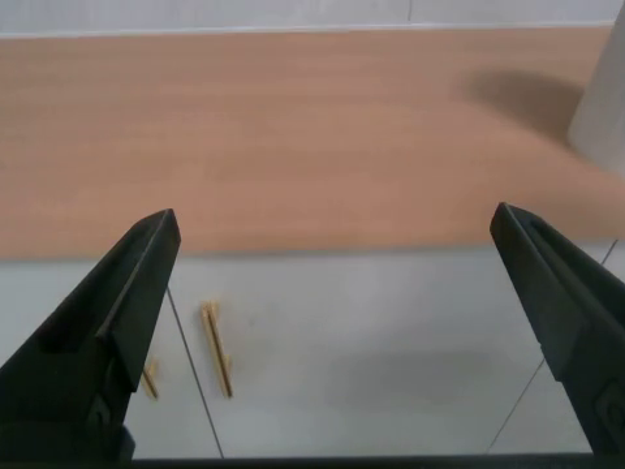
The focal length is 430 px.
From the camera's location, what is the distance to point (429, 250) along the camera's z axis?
1.042 feet

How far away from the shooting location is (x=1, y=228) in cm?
32.3

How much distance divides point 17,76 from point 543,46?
0.806 m

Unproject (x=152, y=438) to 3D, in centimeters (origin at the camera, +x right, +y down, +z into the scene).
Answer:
(-21.4, 27.3, 55.0)

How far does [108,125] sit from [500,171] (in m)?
0.410

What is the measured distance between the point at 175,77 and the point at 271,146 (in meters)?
0.245

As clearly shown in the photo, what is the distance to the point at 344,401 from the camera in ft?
1.645

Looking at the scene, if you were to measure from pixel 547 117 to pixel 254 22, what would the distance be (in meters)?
0.516

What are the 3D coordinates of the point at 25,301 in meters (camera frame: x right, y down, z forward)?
(-0.233, 0.055, 0.333)

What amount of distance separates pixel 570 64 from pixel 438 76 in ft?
0.716

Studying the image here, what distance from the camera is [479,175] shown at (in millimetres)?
383

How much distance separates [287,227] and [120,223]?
0.132 metres

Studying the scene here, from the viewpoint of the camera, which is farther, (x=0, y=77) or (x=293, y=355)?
(x=0, y=77)

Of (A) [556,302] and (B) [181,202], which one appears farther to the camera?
(B) [181,202]

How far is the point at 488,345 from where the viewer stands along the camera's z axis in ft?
1.408

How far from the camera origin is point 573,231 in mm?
324

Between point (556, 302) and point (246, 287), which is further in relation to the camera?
point (246, 287)

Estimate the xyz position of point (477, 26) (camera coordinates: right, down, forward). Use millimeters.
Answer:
(302, -382, 772)

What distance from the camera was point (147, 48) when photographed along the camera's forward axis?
2.203 feet

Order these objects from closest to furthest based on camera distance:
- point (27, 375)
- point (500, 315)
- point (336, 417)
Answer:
point (27, 375) < point (500, 315) < point (336, 417)

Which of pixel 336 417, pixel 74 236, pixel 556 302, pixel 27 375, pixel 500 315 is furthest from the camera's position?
pixel 336 417

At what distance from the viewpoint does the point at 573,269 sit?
10.0cm

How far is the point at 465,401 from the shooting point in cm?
52.8
